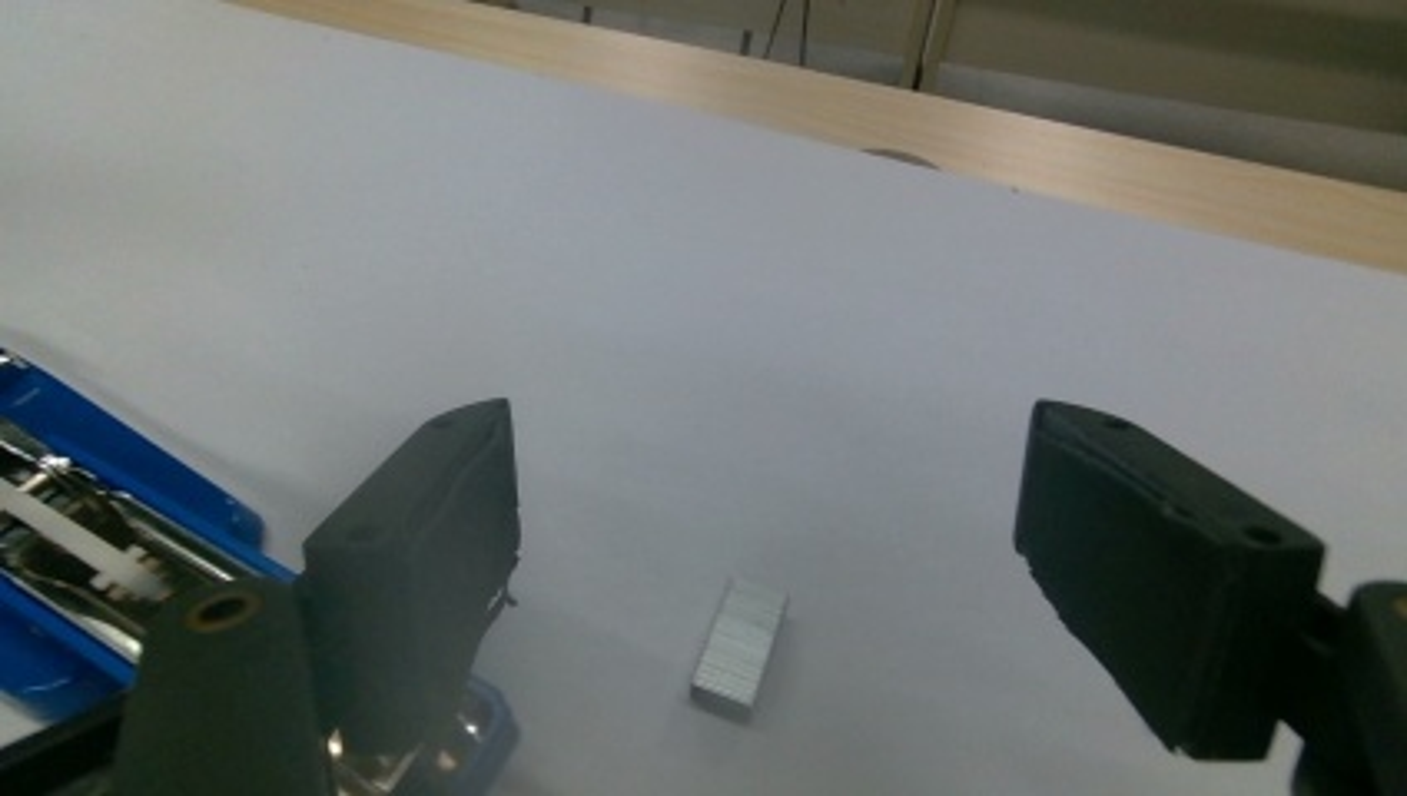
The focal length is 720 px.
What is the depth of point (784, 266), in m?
0.225
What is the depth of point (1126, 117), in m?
1.254
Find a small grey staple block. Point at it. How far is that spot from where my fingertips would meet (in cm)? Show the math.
Where the fingertips would meet: pixel (759, 439), depth ≈ 11.2 cm
Small grey staple block: pixel (741, 645), depth ≈ 14.2 cm
Ahead = object depth − fingertip depth = 14.2 − 11.2 = 3.0 cm
Right of the fingertips ≈ -0.1 cm
Down from the fingertips ≈ 4.3 cm
Total distance = √(ahead² + right² + down²) = √(3.0² + (-0.1)² + 4.3²) = 5.2 cm
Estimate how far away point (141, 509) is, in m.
0.129
